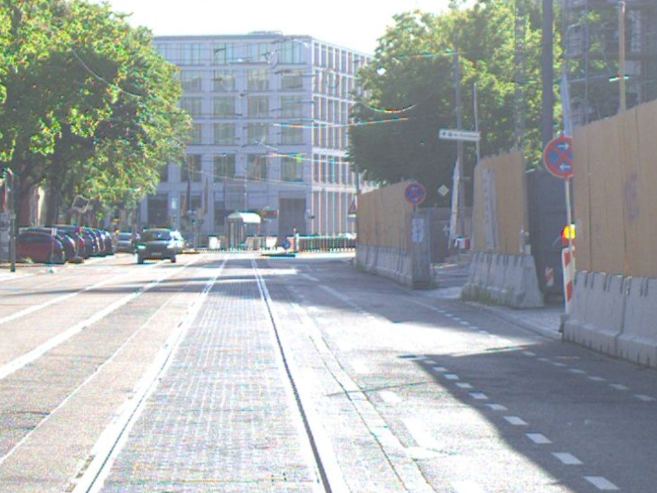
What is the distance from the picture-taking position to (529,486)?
61.4 feet

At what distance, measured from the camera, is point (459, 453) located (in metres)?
21.1

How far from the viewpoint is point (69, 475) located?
62.2 feet

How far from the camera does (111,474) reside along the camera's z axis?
19254mm

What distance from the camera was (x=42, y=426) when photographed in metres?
23.5
